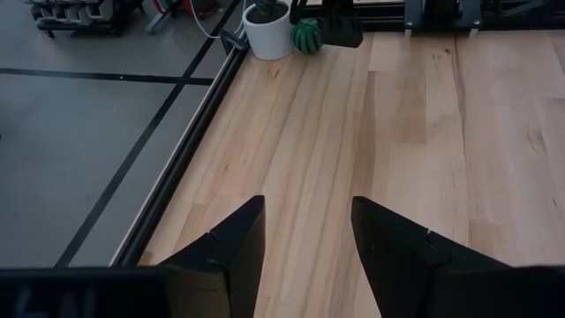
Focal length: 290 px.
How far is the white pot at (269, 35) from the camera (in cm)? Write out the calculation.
Real size ≈ 8.4 cm
Edges: (247, 34), (292, 28)
Size in the image = √((292 − 247)² + (34 − 28)²) = 45 px
Distance = focal length × real size / size in the image = 290 × 8.4 / 45 = 54.1 cm
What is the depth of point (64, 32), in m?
2.788
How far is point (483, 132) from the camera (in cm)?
38.8
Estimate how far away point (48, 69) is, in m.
2.435
